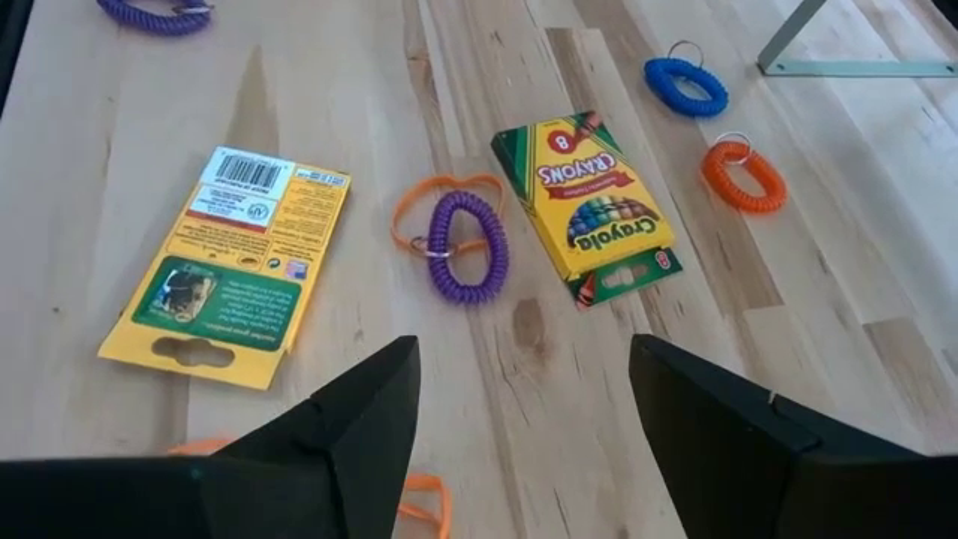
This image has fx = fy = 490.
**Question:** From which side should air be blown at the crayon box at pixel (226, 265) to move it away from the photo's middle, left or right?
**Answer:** right

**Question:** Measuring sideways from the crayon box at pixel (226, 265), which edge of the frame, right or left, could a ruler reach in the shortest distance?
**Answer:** left

